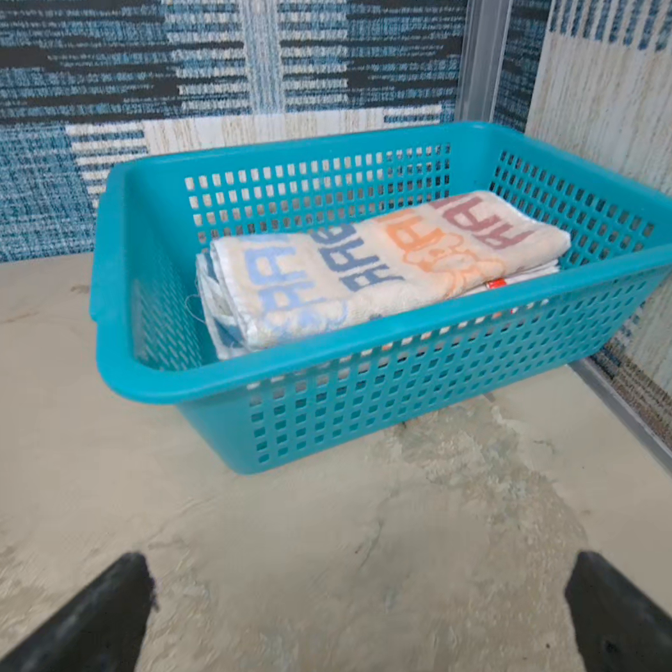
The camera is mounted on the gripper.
how much further does the gripper need to advance to be level with the towel at 284,287
A) 11.2 cm B) 22.7 cm C) 5.5 cm
B)
For the towel at 284,287, what's the left/right correction for the gripper?
A) 5.0 cm left B) 5.0 cm right
A)
